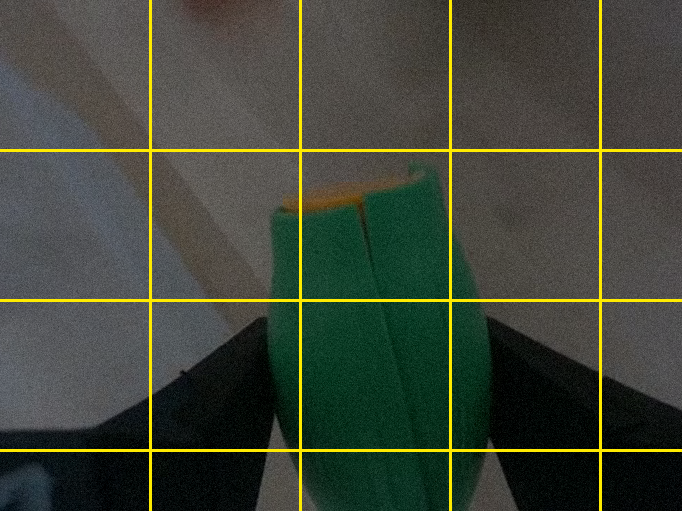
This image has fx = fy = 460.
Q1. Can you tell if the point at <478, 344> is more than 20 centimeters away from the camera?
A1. no

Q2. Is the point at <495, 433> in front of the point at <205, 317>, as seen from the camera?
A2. yes

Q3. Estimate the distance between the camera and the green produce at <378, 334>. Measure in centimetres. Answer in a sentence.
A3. The green produce at <378, 334> has a depth from the camera of 7.5 centimeters.

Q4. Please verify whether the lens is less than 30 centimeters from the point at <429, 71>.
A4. yes

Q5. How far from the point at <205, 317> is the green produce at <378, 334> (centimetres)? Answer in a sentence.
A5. A string stretched from the green produce at <378, 334> to the point at <205, 317> would measure 15.3 centimeters.

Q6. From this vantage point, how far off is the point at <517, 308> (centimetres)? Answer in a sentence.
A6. The range from the camera to the point at <517, 308> is 18.2 centimeters.

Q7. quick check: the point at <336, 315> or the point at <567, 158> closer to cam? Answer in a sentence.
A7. When the point at <336, 315> and the point at <567, 158> are compared by distance to the camera, the closer is the point at <336, 315>.

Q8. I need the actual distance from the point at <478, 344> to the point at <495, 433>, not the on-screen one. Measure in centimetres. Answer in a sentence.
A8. distance from the point at <478, 344> to the point at <495, 433> is roughly 2.2 centimeters

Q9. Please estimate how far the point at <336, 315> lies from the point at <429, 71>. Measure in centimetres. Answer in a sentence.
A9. The distance of the point at <336, 315> from the point at <429, 71> is about 16.2 centimeters.

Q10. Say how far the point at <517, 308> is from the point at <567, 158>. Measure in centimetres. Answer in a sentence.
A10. The straight-line distance between the point at <517, 308> and the point at <567, 158> is 6.4 centimeters.

